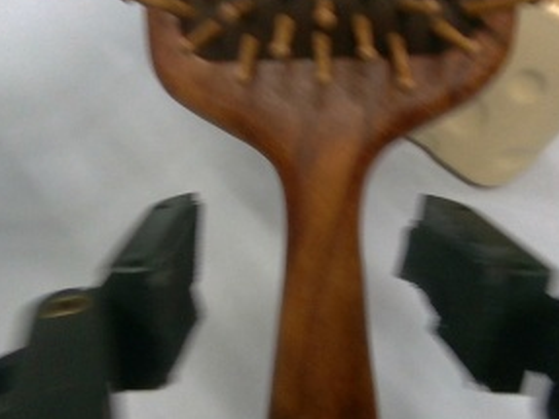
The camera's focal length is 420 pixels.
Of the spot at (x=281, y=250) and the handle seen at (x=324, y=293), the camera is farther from the spot at (x=281, y=250).
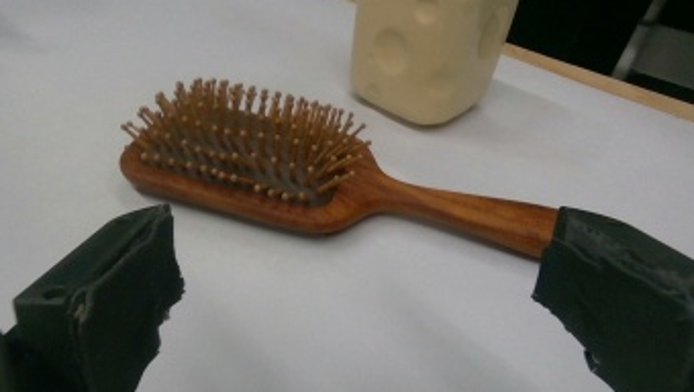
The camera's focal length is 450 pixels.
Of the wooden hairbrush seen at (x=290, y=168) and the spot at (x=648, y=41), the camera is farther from the spot at (x=648, y=41).
